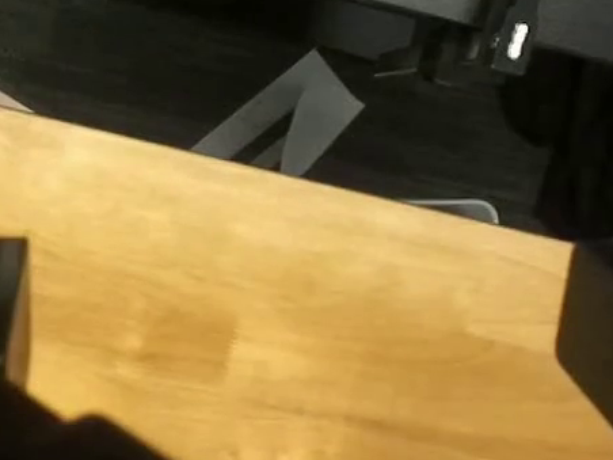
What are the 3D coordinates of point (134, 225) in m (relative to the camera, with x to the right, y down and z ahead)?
(-0.109, -0.002, 0.625)

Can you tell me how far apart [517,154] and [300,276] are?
0.955 metres

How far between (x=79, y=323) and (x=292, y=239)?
0.146 metres

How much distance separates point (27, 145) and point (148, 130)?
85.3 centimetres

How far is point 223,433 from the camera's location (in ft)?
2.146

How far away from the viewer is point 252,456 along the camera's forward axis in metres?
0.660

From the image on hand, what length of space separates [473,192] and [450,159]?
6.0cm

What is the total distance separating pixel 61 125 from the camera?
1.978ft

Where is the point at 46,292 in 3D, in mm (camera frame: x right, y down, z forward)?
(-165, 41, 619)

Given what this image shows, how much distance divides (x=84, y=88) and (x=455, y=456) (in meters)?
0.910

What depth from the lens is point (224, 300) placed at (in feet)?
2.110

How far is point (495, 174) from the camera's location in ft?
5.063

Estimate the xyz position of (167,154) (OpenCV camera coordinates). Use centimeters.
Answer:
(-8.7, -4.8, 62.1)

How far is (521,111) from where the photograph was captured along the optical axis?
4.902 ft

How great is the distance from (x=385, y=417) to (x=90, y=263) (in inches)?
8.46

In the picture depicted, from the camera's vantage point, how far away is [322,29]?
1.386 m

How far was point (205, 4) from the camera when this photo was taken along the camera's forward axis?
1.353 metres

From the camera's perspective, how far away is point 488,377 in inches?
26.92
